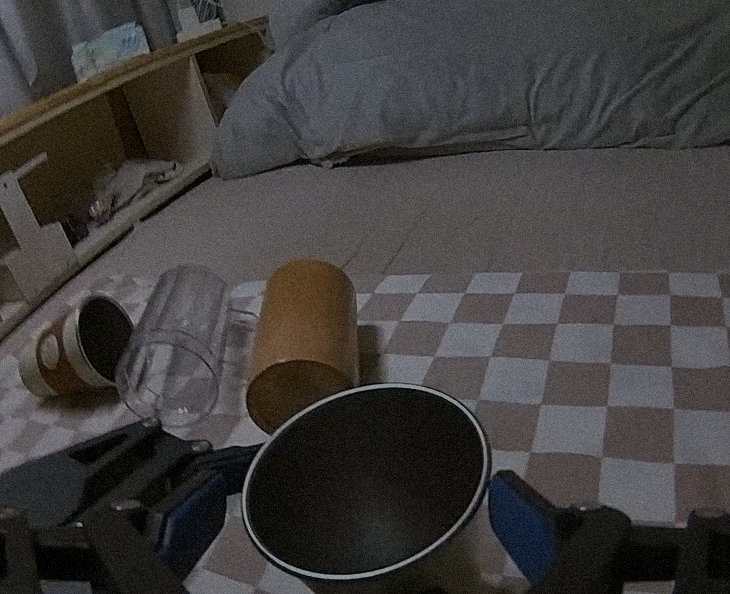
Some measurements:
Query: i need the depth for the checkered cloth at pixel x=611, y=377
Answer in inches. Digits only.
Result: 12.2
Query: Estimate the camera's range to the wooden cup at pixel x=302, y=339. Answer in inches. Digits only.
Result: 12.6
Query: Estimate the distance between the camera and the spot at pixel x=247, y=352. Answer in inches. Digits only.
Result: 17.3
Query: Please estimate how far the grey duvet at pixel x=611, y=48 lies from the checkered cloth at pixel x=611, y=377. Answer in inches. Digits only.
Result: 29.6
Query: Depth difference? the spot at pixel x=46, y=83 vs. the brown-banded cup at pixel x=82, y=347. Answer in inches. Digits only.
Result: 27.7
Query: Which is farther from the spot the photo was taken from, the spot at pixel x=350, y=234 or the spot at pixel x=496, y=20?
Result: spot at pixel x=496, y=20
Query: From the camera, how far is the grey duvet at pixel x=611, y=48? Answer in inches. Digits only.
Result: 32.3
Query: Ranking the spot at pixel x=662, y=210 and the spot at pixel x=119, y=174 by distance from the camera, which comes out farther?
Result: spot at pixel x=119, y=174
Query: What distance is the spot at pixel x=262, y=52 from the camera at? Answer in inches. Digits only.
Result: 56.0
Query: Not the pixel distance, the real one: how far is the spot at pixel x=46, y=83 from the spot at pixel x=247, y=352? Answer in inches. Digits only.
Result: 43.8
